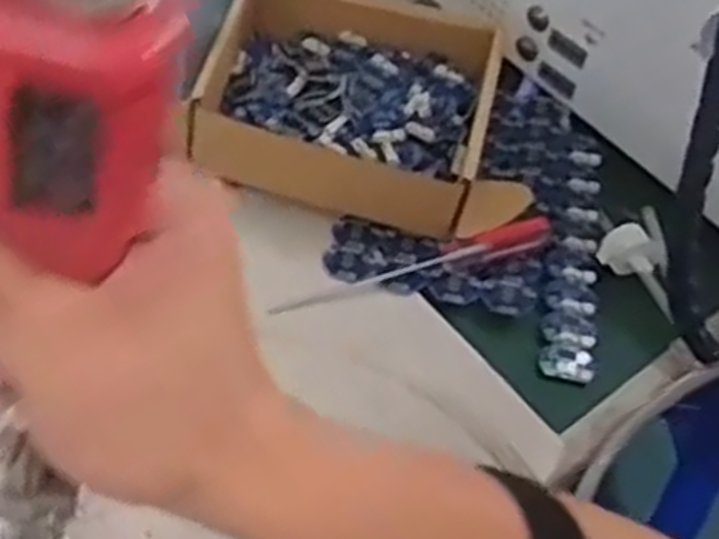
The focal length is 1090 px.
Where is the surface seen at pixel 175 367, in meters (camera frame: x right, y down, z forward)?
(-0.044, 0.024, 0.261)

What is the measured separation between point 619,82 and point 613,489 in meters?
0.714

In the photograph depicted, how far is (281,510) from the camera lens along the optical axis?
296mm

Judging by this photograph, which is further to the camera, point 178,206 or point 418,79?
point 418,79

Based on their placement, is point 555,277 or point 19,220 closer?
point 19,220

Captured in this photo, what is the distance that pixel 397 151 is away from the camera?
63.4cm

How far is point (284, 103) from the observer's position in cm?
65.3

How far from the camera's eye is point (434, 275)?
0.623 m

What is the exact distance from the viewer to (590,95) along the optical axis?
693 mm

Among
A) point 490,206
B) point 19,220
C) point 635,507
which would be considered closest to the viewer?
point 19,220

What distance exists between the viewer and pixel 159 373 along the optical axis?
259mm

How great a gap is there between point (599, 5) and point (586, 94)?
6.1 cm

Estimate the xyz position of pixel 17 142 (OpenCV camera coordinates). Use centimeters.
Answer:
(-6.8, -2.5, 21.2)

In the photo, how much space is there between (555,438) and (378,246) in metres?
0.151

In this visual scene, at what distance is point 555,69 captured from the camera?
2.309 feet

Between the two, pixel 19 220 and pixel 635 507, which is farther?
pixel 635 507

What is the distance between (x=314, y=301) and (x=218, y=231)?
0.341 meters

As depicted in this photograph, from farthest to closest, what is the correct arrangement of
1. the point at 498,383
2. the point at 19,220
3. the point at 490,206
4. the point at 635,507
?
the point at 635,507 > the point at 490,206 > the point at 498,383 > the point at 19,220

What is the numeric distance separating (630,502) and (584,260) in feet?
2.326

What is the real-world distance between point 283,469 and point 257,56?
43.8cm

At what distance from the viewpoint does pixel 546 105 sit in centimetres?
71.1

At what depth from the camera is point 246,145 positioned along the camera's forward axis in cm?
61.6

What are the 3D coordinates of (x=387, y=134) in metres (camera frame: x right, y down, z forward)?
(0.016, -0.078, 0.639)
